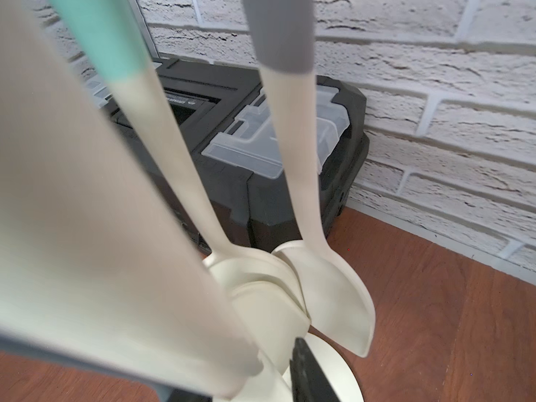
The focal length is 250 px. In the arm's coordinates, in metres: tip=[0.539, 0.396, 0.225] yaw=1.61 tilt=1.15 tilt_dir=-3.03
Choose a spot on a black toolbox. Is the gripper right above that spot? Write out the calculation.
Black toolbox: pixel (239, 162)
Spot straight below the gripper: (285, 401)
Gap right in the image: about -0.019 m
Gap up in the image: about 0.142 m
Image right, in the arm's axes = (cos(yaw), sin(yaw)) = (cos(1.61), sin(1.61)) = (-0.039, 0.999)
Image up, in the arm's axes = (-sin(yaw), cos(yaw)) = (-0.999, -0.039)
Move = gap right * image right + gap up * image up = -0.019 * (-0.039, 0.999) + 0.142 * (-0.999, -0.039) = (-0.141, -0.025) m
Target = tip + move = (0.539, 0.396) + (-0.141, -0.025) = (0.398, 0.371) m
Length of the move = sqrt((-0.141)^2 + (-0.025)^2) = 0.143 m
Lined up (within 0.02 m)? 0.143 >= 0.02, so no
